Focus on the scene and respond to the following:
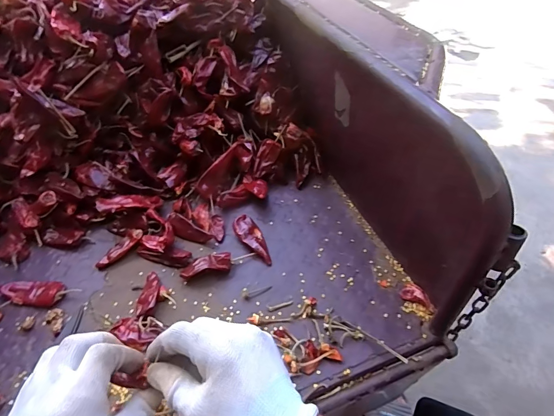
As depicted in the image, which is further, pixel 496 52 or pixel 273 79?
pixel 496 52

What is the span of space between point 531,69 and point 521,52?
172 millimetres

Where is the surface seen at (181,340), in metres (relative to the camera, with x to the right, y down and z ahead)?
(-0.071, 0.099, 0.264)

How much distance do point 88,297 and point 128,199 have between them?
0.460 feet

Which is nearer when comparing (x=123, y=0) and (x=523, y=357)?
(x=123, y=0)

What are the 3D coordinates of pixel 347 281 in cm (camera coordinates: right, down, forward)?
(8.9, 9.2, 44.6)

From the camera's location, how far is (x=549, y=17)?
1794 millimetres

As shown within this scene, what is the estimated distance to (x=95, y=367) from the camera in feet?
0.819

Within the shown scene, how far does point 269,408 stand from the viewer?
9.37 inches

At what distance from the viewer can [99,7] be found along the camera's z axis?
0.509m

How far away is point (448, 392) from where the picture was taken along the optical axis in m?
0.729

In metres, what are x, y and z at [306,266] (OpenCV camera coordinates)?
(0.038, 0.077, 0.466)

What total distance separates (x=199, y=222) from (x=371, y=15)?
35.3cm

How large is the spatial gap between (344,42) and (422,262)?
26.6 cm

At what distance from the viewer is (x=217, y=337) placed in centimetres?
25.5

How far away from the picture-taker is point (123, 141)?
562mm

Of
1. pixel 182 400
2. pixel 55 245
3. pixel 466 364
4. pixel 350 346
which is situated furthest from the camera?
pixel 466 364

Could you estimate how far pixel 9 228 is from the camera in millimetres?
526

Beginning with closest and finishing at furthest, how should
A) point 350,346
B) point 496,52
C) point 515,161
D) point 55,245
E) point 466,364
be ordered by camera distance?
point 350,346 < point 55,245 < point 466,364 < point 515,161 < point 496,52

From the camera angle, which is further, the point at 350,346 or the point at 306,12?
the point at 306,12

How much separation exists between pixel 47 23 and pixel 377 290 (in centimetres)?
57.6

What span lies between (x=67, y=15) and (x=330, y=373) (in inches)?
23.85

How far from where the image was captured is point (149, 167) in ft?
1.838
